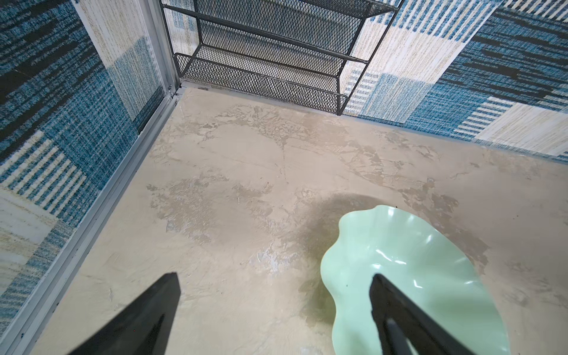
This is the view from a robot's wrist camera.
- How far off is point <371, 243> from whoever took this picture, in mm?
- 319 mm.
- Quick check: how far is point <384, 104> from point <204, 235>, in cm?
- 52 cm.
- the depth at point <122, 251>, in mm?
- 279 mm.
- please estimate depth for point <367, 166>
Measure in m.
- 0.44 m.
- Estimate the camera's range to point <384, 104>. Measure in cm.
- 52 cm.
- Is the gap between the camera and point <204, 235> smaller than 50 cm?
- Yes.
